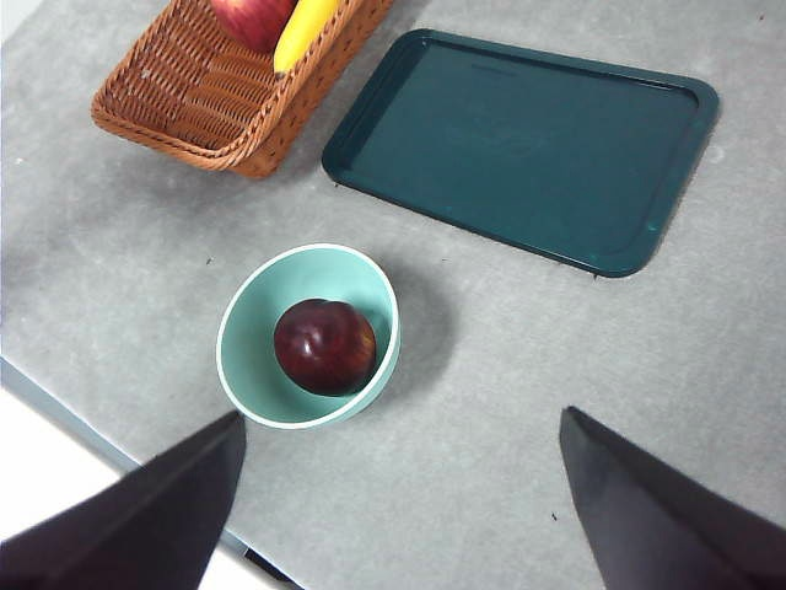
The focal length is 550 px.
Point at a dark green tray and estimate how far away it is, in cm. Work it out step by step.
Location: (528, 140)
Edge pixels: (368, 81), (685, 190)
Size in the image = sqrt((685 - 368)**2 + (190 - 81)**2) = 335 px
Physical size ~ 27.1 cm
Distance from the camera = focal length * physical size / size in the image = 550 * 27.1 / 335 = 44.5 cm
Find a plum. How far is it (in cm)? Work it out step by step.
Location: (326, 346)
Edge pixels: (274, 347), (376, 347)
Size in the image = 376 - 274 = 102 px
Physical size ~ 6.4 cm
Distance from the camera = focal length * physical size / size in the image = 550 * 6.4 / 102 = 34.5 cm
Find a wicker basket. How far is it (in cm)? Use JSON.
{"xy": [210, 92], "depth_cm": 53.3}
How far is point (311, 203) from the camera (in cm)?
45.2
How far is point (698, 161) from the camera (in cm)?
37.1
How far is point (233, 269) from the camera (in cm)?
44.6
